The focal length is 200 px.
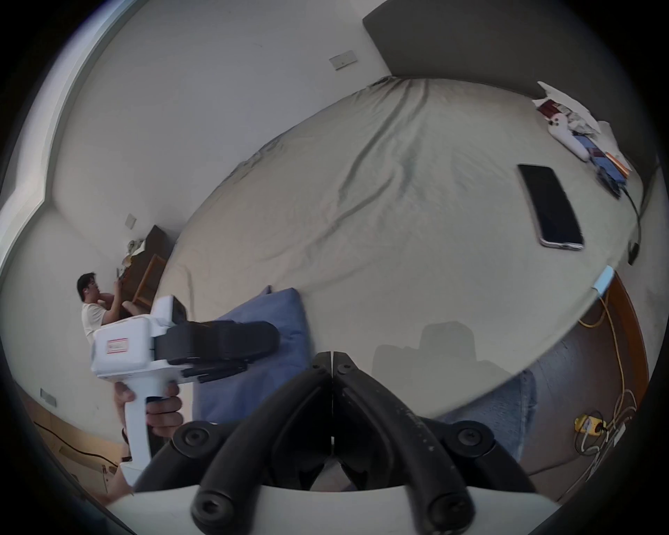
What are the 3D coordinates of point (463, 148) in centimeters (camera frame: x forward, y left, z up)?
(27.7, -24.3, 22.7)

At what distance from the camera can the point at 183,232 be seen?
3.985 ft

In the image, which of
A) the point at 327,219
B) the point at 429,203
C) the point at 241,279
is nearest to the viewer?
the point at 429,203

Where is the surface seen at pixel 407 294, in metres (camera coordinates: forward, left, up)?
(0.210, -0.081, -0.029)

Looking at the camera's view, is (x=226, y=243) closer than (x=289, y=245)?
No

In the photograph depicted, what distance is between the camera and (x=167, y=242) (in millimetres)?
1414

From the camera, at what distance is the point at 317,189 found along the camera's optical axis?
423 millimetres

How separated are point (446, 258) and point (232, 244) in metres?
0.521

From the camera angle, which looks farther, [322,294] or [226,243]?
[226,243]

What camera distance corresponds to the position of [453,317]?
17.3 centimetres

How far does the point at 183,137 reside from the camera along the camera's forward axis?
0.899m

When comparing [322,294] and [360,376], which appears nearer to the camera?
[360,376]

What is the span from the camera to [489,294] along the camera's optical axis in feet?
0.533

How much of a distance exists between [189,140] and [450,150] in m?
1.536

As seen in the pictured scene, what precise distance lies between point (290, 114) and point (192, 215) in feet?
3.691

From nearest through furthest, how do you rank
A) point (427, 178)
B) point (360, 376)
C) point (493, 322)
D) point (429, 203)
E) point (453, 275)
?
point (360, 376)
point (493, 322)
point (453, 275)
point (429, 203)
point (427, 178)

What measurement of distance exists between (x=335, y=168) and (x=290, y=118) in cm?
101.1

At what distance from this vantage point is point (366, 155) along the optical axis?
1.325ft

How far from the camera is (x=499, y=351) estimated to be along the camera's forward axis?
132mm

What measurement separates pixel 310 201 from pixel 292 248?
12.2 centimetres

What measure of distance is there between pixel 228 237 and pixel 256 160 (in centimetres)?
69.4

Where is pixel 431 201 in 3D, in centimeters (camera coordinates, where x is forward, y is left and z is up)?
(25.6, -14.2, 9.7)

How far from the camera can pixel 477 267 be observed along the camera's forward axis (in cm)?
18.3
